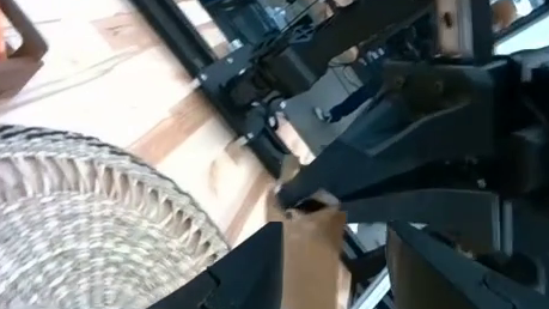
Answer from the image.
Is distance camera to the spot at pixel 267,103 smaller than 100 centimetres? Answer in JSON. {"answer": true}
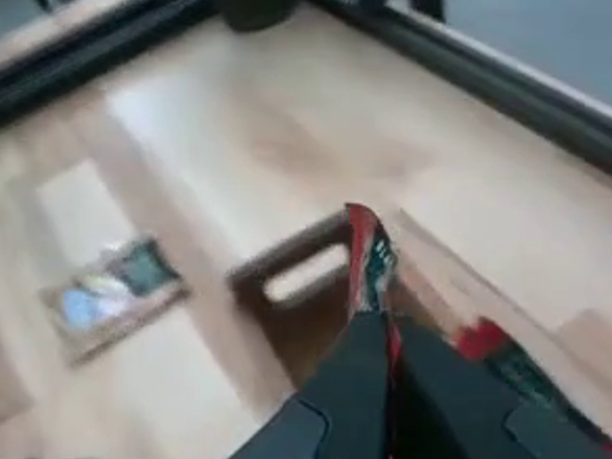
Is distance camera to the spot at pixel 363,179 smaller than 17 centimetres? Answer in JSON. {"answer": false}
